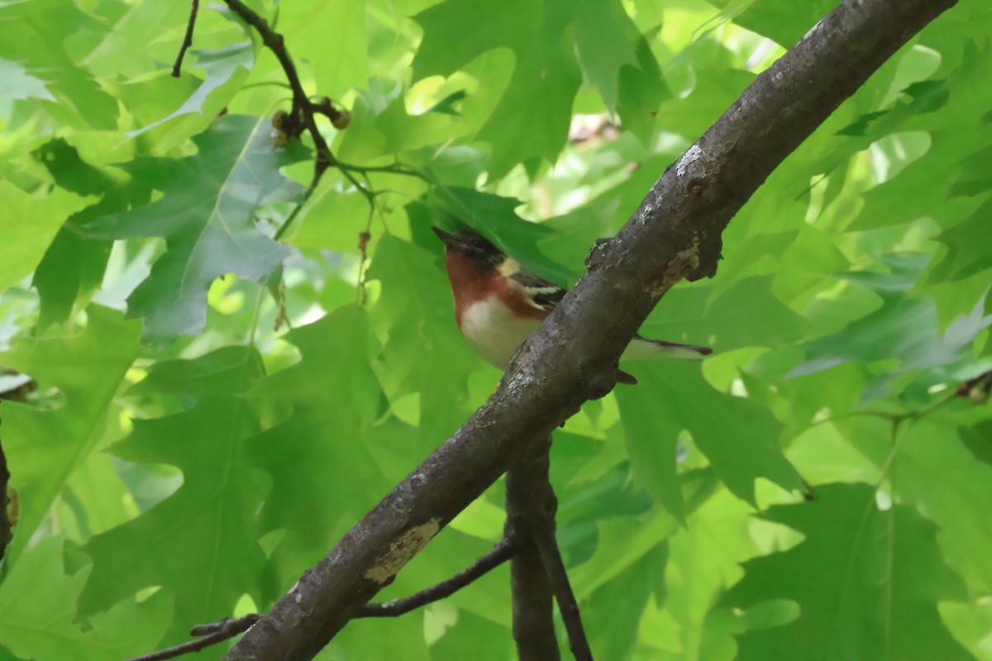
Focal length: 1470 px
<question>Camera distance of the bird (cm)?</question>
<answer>66.1</answer>
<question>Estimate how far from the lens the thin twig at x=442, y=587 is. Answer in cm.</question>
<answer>58.9</answer>
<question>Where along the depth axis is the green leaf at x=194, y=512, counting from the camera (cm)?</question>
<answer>65.7</answer>
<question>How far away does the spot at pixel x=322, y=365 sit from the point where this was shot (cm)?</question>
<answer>64.2</answer>
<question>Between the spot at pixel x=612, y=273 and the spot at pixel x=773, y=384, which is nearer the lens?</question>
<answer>spot at pixel x=612, y=273</answer>
